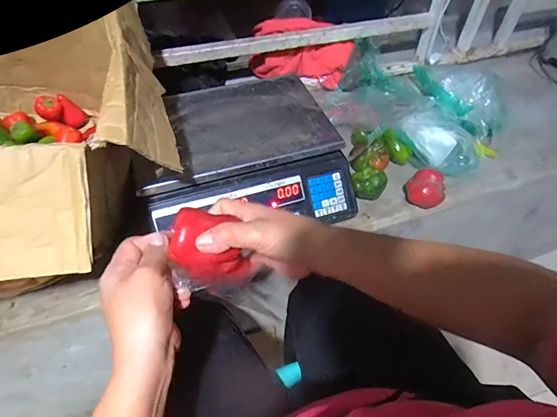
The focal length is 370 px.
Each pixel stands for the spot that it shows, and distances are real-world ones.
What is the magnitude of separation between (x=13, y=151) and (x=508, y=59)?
1.104 meters

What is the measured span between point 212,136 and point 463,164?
479 mm

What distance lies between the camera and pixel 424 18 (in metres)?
0.822

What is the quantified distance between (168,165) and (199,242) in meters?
0.171

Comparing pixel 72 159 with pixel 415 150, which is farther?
pixel 415 150

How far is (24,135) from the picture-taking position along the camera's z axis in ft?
2.023

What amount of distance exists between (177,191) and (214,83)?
0.377m

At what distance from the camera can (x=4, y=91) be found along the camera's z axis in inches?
25.47

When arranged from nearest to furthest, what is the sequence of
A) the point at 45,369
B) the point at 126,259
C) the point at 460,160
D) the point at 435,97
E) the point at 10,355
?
the point at 126,259
the point at 10,355
the point at 45,369
the point at 460,160
the point at 435,97

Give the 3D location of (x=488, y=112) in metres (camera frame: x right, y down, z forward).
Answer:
(0.421, -0.192, 0.731)

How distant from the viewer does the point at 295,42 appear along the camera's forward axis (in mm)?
765

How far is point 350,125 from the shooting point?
0.760m

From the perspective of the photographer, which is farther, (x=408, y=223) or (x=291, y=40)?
(x=291, y=40)

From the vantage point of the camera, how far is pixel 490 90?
0.717 m

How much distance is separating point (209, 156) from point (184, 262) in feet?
0.933

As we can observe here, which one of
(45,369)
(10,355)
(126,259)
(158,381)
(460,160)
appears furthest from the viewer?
(460,160)

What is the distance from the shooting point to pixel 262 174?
1.899 feet

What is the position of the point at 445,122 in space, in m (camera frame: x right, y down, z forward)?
(0.316, -0.163, 0.692)

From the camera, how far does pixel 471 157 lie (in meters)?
0.712

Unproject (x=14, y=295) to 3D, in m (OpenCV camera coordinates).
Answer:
(-0.386, 0.127, 0.535)

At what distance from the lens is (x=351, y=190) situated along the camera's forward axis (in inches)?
24.26

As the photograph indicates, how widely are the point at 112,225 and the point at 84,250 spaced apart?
0.253 meters
